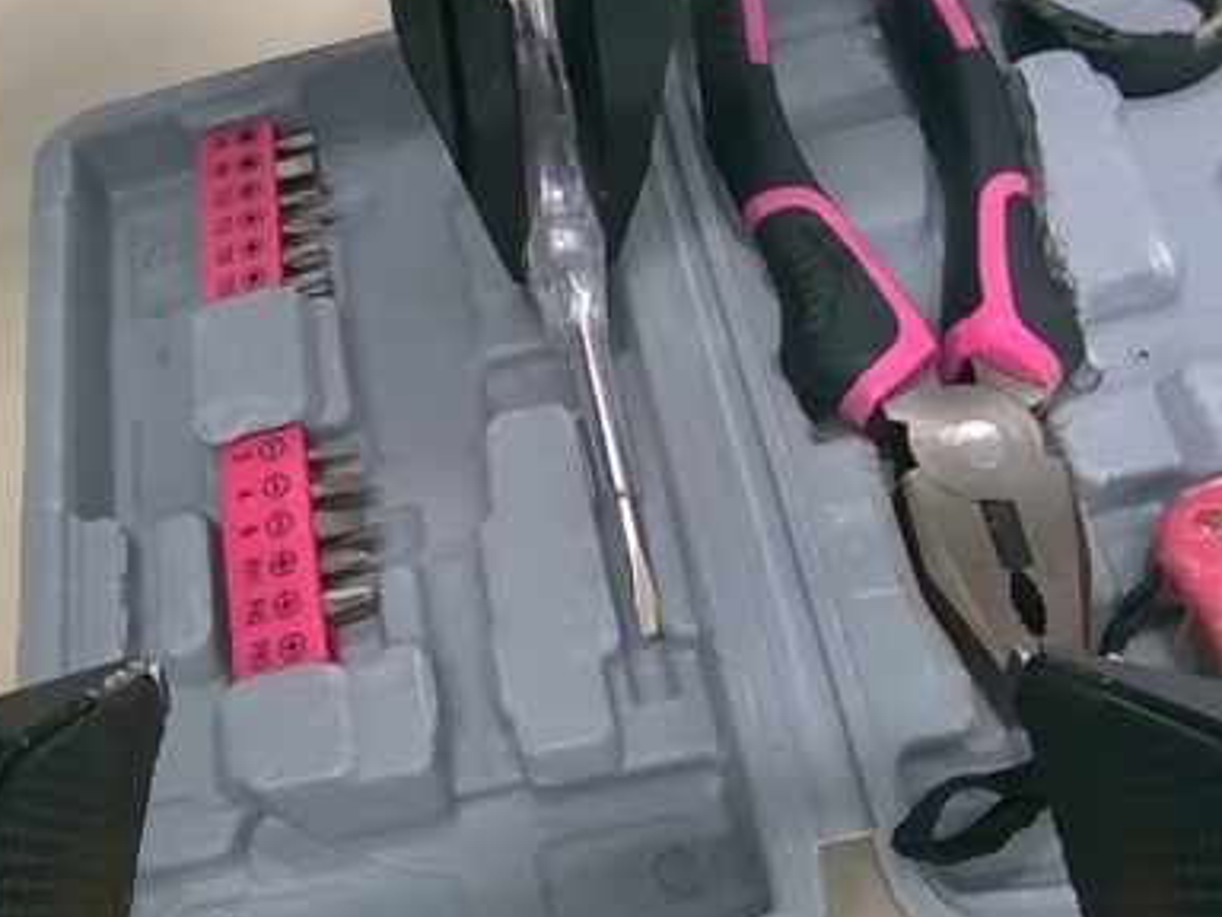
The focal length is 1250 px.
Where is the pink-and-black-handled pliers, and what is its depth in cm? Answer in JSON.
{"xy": [946, 396], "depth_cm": 19.7}
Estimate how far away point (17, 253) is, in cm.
27.3
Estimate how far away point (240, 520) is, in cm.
21.6
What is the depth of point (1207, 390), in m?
0.192
